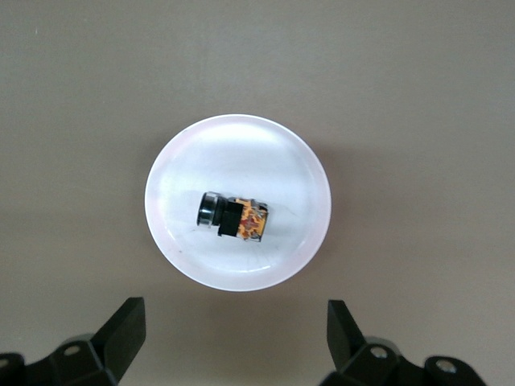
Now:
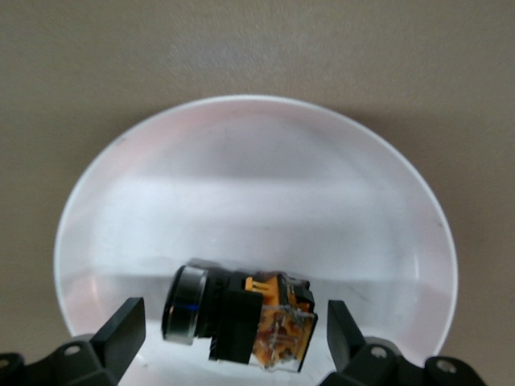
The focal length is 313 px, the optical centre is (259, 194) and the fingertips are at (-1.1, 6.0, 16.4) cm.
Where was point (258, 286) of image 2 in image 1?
[242, 202]
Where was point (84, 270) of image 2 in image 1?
[155, 196]
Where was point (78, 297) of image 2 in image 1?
[152, 209]
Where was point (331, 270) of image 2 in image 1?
[278, 200]
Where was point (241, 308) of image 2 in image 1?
[233, 208]
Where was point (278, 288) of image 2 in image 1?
[251, 203]
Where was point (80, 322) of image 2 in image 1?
[152, 222]
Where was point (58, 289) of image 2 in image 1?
[145, 202]
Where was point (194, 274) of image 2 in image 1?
[211, 196]
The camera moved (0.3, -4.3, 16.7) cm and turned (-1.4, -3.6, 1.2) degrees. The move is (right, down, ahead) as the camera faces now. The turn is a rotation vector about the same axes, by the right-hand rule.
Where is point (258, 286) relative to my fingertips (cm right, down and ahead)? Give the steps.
In image 1: (242, 202)
Lens distortion: small
Corrected for the turn = (242, 202) rotated by (1.4, 3.6, -1.2) degrees = (262, 194)
Parallax in y = 194 - 286 = -92 px
Pixels from centre = 194 - 194 = 0 px
Depth = (focal length * move down - pixels from centre * move ahead) / parallax = (313 * (-4.3) - 0 * 16.7) / (-92) = (-1345.9 - 0) / (-92) = -1345.9 / (-92) = 14.6 cm
Right of the camera = (x - centre x) * depth / focal length = (258 - 259) * 14.6 / 313 = 0.0 cm
Down from the camera = (y - centre y) * depth / focal length = (286 - 194) * 14.6 / 313 = 4.3 cm
Offset = (right, down, depth) - fingertips = (0.0, 4.3, 14.6) - (-1.1, 6.0, 16.4) = (1.1, -1.7, -1.8) cm
Would closing now pinch that exact spot? maybe
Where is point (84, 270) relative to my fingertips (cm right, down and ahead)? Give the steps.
In image 1: (155, 196)
Lens distortion: small
Corrected for the turn = (155, 196) rotated by (1.4, 3.6, -1.2) degrees = (176, 190)
Parallax in x = 176 - 84 = 92 px
Pixels from centre = 176 - 259 = -83 px
Depth = (focal length * move right - pixels from centre * move ahead) / parallax = (313 * 0.3 - (-83) * 16.7) / 92 = (93.9 - (-1386.1)) / 92 = 1480 / 92 = 16.1 cm
Right of the camera = (x - centre x) * depth / focal length = (84 - 259) * 16.1 / 313 = -9.0 cm
Down from the camera = (y - centre y) * depth / focal length = (270 - 194) * 16.1 / 313 = 3.9 cm
Offset = (right, down, depth) - fingertips = (-9.0, 3.9, 16.1) - (-1.1, 6.0, 16.4) = (-7.9, -2.1, -0.3) cm
Would closing now pinch that exact spot? no
